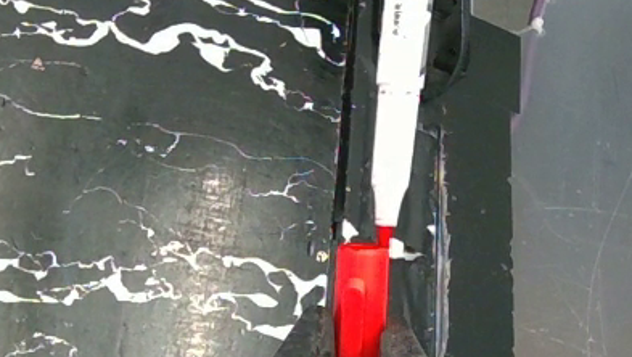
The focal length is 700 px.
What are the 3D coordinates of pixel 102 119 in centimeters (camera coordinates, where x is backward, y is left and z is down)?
(-36.1, 10.6, -2.9)

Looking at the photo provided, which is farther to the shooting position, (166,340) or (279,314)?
(279,314)

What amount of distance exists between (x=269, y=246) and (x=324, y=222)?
36mm

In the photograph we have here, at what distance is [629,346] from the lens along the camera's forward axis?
45.0 cm

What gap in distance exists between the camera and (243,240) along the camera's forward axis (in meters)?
0.37

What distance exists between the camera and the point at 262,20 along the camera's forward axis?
1.377ft

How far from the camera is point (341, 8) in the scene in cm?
44.7

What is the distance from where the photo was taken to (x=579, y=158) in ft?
1.60

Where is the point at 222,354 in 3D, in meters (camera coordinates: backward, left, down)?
(-0.342, 0.046, 0.087)

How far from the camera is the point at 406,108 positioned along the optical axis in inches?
5.60

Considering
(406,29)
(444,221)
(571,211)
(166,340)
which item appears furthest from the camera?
(571,211)

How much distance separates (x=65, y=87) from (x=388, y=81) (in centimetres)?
25.8

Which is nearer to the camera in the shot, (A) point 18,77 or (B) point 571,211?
(A) point 18,77

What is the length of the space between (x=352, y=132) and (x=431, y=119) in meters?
0.06

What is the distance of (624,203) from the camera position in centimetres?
49.3

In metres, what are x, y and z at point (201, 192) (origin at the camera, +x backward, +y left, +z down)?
(-0.368, 0.059, 0.008)

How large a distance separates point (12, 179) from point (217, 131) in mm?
105

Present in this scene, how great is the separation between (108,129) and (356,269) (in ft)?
0.82

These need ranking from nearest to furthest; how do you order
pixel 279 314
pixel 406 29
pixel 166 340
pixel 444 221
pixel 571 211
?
pixel 406 29 → pixel 166 340 → pixel 279 314 → pixel 444 221 → pixel 571 211

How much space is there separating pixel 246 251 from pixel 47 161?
0.10 metres

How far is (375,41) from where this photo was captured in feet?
1.47

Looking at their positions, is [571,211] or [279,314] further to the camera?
[571,211]

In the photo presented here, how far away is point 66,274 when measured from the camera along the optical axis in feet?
1.08
